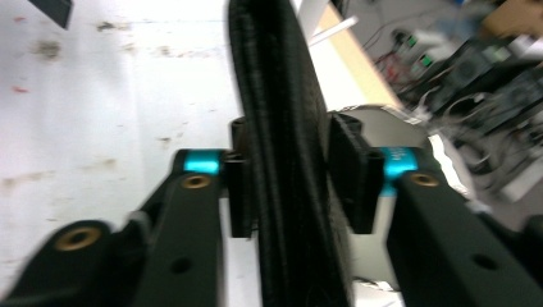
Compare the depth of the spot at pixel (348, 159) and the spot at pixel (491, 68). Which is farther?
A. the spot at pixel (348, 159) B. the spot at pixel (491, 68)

B

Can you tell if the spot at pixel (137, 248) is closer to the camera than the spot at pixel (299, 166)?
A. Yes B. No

A

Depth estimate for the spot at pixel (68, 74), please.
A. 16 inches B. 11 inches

B

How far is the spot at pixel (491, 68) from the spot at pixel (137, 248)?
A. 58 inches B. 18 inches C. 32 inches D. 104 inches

A

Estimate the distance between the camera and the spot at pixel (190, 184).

3 inches.

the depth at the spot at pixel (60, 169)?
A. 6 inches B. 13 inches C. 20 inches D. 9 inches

D

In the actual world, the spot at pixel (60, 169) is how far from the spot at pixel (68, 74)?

4 inches.

